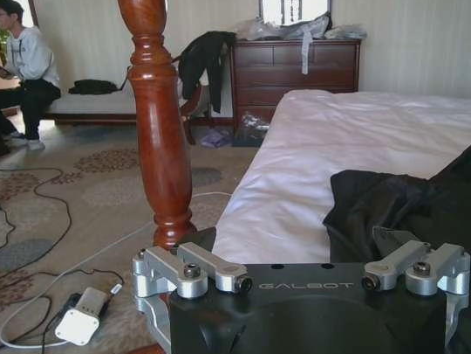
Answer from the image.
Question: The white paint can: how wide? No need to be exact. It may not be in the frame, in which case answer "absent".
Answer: absent

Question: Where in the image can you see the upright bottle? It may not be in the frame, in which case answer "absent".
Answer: absent

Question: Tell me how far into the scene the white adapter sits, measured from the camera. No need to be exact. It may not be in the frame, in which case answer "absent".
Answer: 1034 millimeters

